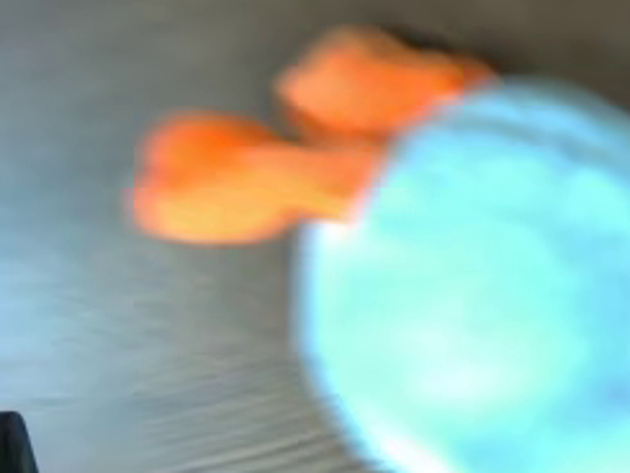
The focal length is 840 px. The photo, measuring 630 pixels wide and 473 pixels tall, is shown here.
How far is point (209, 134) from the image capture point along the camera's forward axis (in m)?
0.177

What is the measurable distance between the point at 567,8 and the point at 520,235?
0.230 feet

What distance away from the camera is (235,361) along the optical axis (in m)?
0.215

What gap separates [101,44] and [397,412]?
0.385 ft

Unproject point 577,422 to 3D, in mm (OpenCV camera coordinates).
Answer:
(46, 33, 145)

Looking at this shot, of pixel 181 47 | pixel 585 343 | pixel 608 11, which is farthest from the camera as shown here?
pixel 181 47

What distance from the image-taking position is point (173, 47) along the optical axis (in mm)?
207

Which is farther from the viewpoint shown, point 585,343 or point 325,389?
point 325,389

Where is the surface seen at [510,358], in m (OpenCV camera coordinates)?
(0.035, 0.022, 0.148)

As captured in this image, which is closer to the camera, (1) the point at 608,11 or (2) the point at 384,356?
(2) the point at 384,356

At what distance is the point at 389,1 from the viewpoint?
19.4cm

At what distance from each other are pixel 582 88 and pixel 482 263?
0.211ft

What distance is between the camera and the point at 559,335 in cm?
14.5

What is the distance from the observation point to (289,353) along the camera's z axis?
0.693 ft

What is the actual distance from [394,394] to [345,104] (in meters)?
0.065

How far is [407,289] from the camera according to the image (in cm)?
15.2

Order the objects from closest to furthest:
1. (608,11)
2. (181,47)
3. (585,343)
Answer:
(585,343), (608,11), (181,47)

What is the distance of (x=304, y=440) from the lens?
0.699 ft

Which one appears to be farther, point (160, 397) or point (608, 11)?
point (160, 397)

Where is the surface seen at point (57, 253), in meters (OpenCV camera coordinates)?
(-0.062, 0.003, 0.221)

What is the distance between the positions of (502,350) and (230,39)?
0.338ft

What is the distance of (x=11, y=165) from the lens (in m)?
0.221

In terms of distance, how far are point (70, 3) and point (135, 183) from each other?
0.047 m
